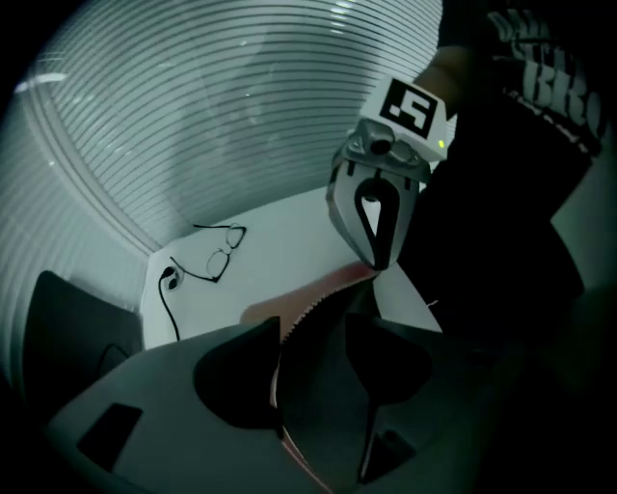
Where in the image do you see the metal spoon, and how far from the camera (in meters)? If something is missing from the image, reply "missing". missing
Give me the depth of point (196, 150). 0.243 metres
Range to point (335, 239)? 0.328 metres
